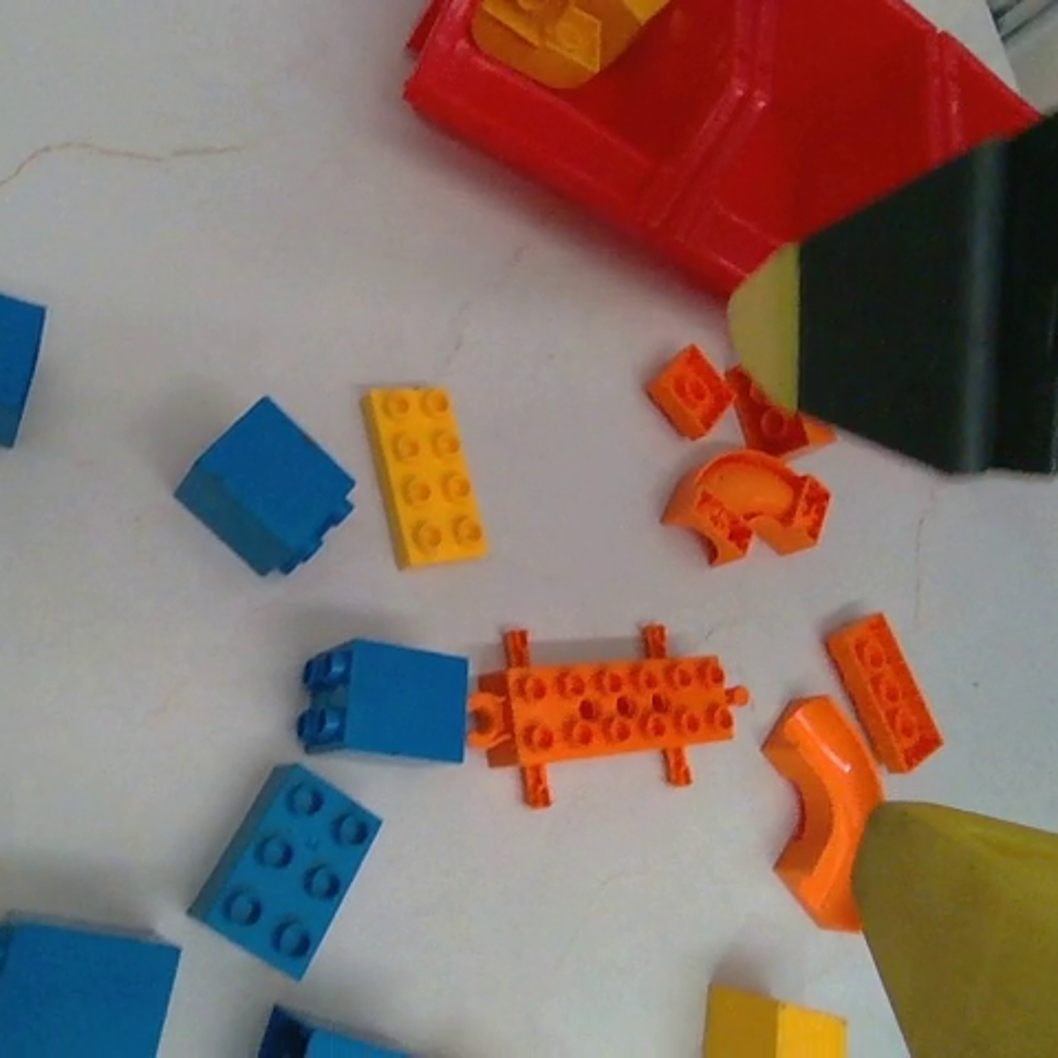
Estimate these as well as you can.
Does the width of the blue brick exceed 3 centimeters? (Y/N)
Y

Getting the blue brick to the orange arch means moving it which way on screen, right or left?
right

Toward the orange studded plate at (607, 710), how far does the blue brick at (267, 486) need to go in each camera direction: left/right, up/down, forward/back? (in centimetres) Roughly is fine.
right: 11, then down: 7, then forward: 5

The orange arch doesn't move. Which direction in the frame, up or down, does the blue brick have to travel to reach it?
down

